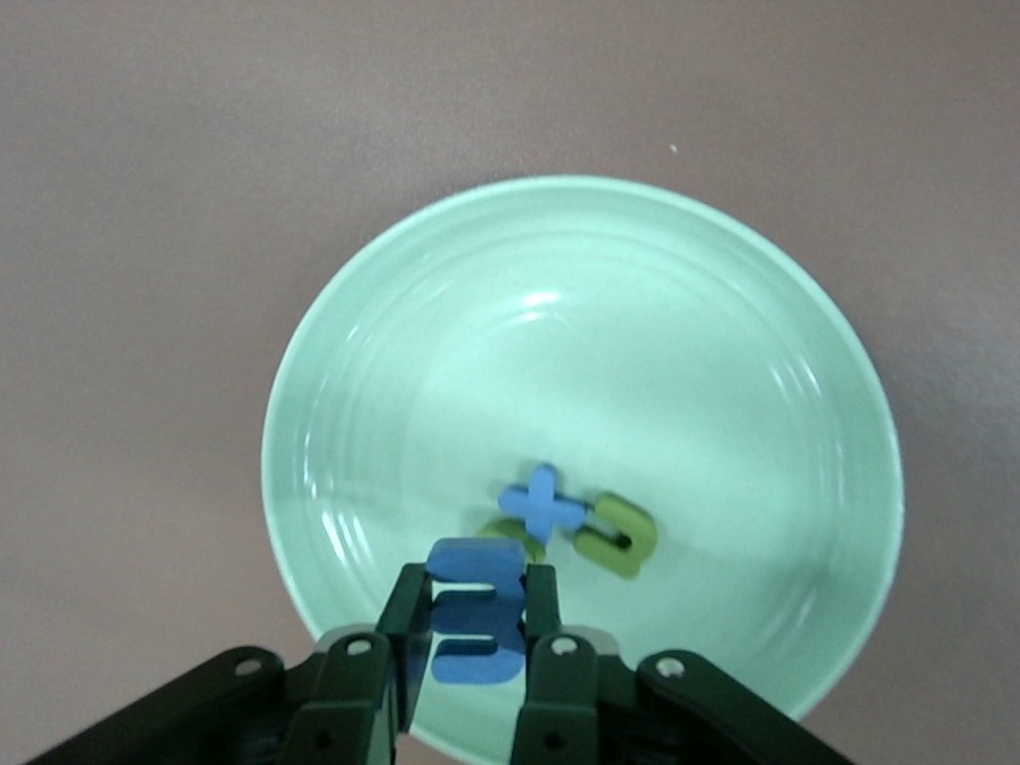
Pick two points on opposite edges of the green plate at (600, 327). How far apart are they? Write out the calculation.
Actual size ≈ 19.0 cm
Opposite edges: (278, 375), (900, 481)
Apparent size = sqrt((900 - 278)^2 + (481 - 375)^2) = 631 px
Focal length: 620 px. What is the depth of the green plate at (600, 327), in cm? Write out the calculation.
Distance = focal length * actual size / apparent size = 620 * 19.0 / 631 = 18.7 cm
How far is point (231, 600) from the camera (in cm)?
25.4
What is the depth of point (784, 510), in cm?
20.3
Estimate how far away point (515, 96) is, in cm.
19.9
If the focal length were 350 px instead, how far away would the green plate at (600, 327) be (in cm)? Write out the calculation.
Distance = focal length * actual size / apparent size = 350 * 19.0 / 631 = 10.5 cm
